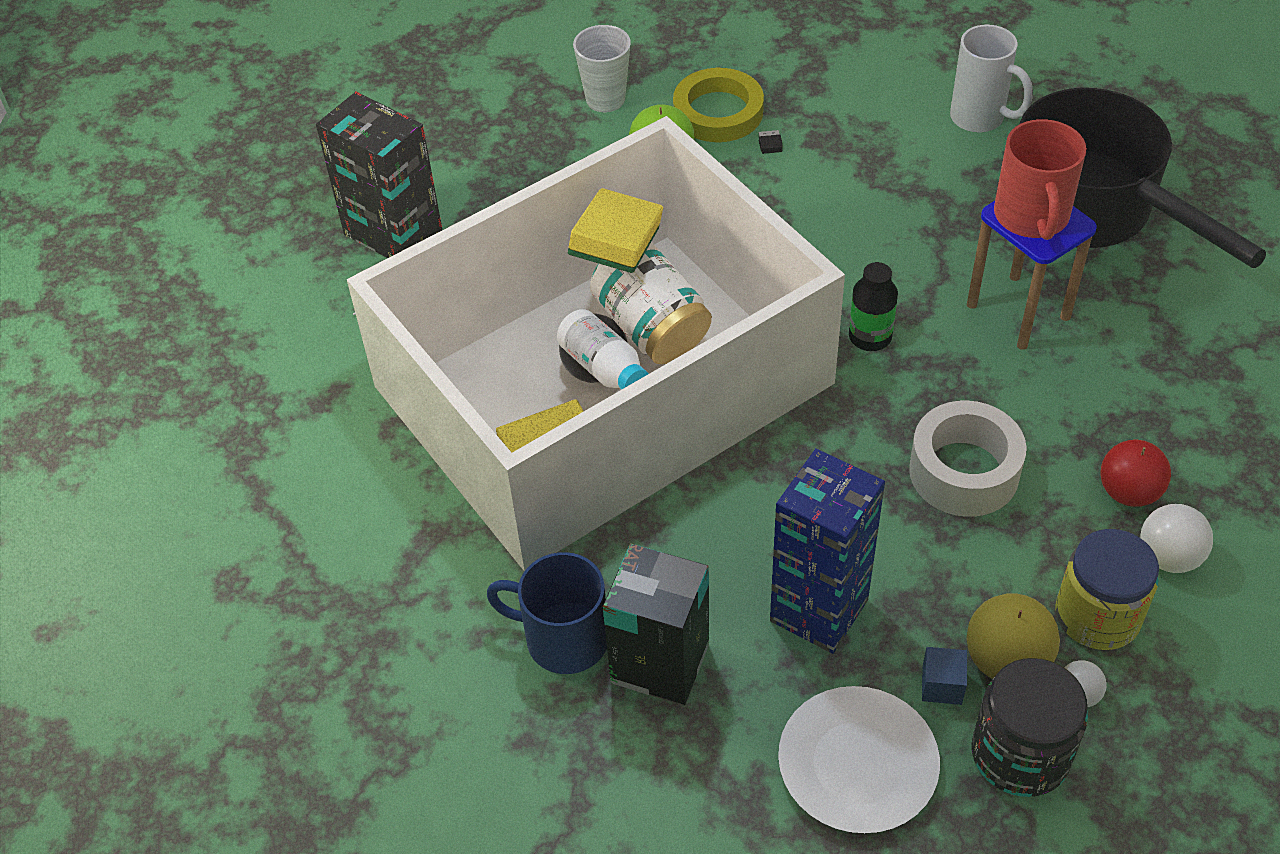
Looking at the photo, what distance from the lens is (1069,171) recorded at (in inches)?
62.15

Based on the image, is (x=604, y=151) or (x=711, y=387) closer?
(x=711, y=387)

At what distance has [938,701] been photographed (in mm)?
1478

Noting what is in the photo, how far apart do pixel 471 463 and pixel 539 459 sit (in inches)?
4.16

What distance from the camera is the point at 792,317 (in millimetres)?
1579

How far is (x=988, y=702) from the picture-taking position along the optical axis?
1376 millimetres

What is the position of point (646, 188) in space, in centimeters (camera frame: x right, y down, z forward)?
(0.7, -26.6, 177.9)

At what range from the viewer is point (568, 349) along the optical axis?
1633mm

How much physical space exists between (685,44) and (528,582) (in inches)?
34.97

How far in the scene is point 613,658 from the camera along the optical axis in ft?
4.80

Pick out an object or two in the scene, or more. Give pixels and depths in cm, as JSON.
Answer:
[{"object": "bottle", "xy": [599, 350], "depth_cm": 159.1}]

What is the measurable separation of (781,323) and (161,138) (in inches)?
35.27

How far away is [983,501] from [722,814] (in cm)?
41.7

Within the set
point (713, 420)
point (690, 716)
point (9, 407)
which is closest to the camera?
point (690, 716)

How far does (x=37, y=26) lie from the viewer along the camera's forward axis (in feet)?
7.07

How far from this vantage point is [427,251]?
5.352 ft

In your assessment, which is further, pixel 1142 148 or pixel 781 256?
pixel 1142 148

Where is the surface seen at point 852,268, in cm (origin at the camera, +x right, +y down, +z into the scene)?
(24.3, -18.1, 182.4)
